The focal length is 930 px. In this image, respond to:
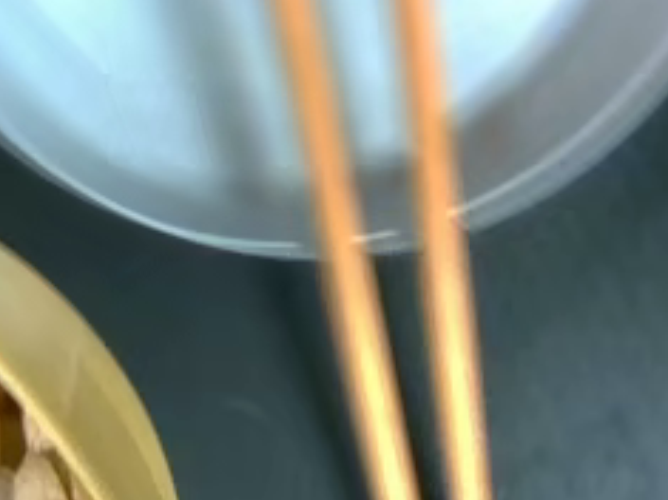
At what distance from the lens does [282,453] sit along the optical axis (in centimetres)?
22.5

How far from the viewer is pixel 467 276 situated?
0.739 ft

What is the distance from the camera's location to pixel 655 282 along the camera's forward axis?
22.9 centimetres

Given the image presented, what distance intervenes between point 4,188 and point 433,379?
0.112 m

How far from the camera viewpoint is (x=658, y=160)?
22.6cm

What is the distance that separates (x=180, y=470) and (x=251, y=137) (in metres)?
0.083

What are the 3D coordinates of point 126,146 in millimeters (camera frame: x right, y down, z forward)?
(-48, -24, 208)

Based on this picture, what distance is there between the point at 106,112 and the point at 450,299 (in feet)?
0.297

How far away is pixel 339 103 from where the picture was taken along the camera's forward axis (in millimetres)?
216

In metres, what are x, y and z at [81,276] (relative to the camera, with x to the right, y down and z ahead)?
(-0.061, 0.006, 0.218)

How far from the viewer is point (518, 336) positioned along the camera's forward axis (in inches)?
8.94

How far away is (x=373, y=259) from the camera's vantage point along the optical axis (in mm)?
222

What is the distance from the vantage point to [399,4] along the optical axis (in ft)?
0.709

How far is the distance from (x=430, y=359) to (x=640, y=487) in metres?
0.061

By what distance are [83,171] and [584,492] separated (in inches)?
5.60

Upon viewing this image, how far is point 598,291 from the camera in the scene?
0.228 meters

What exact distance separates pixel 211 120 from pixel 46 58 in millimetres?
40

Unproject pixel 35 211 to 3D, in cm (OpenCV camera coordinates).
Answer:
(-7.2, -0.9, 21.5)
